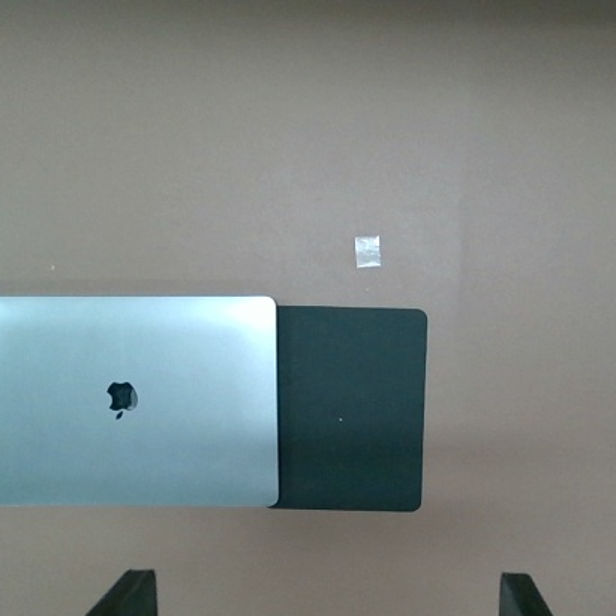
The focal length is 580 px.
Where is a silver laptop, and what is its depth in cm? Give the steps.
Pixel: (116, 400)
Endpoints: (124, 297), (124, 504)
Apparent size = 504 - 297 = 207 px
Actual size ≈ 20.9 cm
Distance = focal length × actual size / apparent size = 580 × 20.9 / 207 = 58.6 cm
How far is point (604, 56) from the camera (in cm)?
55.6
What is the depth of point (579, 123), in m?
0.562
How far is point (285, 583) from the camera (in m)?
0.603
